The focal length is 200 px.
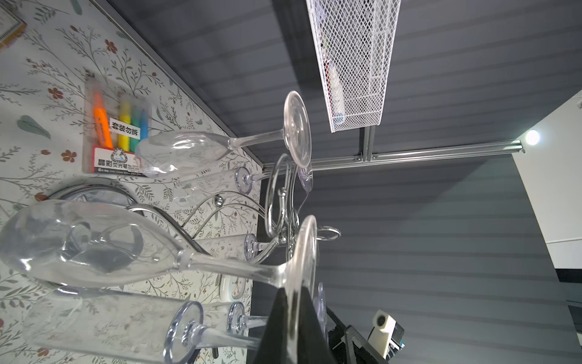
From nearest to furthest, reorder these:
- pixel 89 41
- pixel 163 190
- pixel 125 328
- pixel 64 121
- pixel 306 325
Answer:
pixel 306 325 → pixel 125 328 → pixel 64 121 → pixel 89 41 → pixel 163 190

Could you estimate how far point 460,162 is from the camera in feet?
2.459

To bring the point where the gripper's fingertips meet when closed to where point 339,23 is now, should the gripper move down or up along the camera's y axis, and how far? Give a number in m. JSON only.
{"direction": "up", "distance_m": 0.260}

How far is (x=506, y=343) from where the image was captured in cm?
56.8

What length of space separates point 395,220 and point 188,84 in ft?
2.587

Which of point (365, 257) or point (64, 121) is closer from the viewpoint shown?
point (64, 121)

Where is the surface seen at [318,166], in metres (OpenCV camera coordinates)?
(0.121, -0.067, 0.898)

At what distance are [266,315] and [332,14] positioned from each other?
2.842 feet

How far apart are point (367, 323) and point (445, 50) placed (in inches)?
29.17

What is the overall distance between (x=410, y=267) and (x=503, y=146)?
1.672 ft

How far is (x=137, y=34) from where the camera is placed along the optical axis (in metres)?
0.410

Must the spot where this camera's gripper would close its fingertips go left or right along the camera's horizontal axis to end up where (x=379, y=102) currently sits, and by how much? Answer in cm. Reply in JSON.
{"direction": "right", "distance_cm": 16.8}

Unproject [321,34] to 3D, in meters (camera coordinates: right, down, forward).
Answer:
(0.042, -0.189, 0.278)

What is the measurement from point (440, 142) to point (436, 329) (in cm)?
57.5

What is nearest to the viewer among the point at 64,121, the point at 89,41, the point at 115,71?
the point at 64,121

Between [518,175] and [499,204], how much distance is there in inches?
4.58

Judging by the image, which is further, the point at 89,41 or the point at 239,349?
the point at 239,349

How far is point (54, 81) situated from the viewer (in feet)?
0.925

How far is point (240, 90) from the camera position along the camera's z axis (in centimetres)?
55.6

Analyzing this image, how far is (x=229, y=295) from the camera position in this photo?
577 millimetres

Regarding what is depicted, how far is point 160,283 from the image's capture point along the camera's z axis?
1.355 ft

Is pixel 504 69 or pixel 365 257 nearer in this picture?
pixel 504 69

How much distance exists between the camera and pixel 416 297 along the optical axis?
2.169ft

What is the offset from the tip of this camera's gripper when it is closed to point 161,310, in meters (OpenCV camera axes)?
(-0.107, 0.048, 0.075)

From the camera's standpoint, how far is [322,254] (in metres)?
0.790

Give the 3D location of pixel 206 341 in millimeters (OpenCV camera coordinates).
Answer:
(-71, 125, 171)

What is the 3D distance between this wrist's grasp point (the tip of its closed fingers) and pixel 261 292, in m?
0.814
